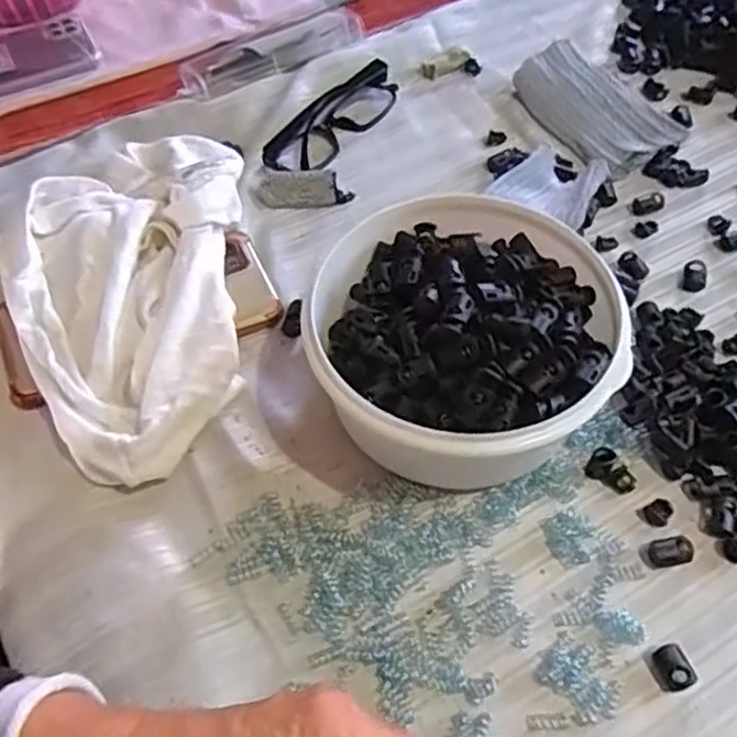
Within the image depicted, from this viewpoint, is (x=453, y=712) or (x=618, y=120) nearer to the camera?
(x=453, y=712)

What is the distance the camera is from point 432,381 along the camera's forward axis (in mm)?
352

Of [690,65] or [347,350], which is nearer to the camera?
[347,350]

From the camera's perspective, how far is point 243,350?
0.449 metres

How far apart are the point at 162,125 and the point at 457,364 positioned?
37.2 cm

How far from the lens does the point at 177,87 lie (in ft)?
2.018

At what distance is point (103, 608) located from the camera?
355 mm

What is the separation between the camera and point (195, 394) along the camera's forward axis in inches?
15.57

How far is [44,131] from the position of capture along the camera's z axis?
619 millimetres

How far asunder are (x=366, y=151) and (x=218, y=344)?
0.735ft

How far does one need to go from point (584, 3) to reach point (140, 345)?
0.523 m

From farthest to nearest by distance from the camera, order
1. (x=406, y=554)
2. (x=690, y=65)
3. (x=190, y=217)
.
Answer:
(x=690, y=65) → (x=190, y=217) → (x=406, y=554)

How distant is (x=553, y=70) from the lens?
0.566 meters

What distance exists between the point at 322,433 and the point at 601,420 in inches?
6.08

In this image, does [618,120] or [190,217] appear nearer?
[190,217]

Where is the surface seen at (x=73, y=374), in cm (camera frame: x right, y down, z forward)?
(-16.4, 0.3, 40.2)

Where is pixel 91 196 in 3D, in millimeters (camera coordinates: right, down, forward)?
(-184, -115, 481)

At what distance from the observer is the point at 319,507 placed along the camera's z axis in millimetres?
386

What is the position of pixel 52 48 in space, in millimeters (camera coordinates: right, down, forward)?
(-286, -289, 654)

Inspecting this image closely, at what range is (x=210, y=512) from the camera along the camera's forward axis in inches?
15.23

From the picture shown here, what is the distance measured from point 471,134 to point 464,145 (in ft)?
0.046

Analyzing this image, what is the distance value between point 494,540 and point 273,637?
0.121 meters

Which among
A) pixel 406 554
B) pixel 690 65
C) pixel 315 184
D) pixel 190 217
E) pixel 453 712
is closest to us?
pixel 453 712
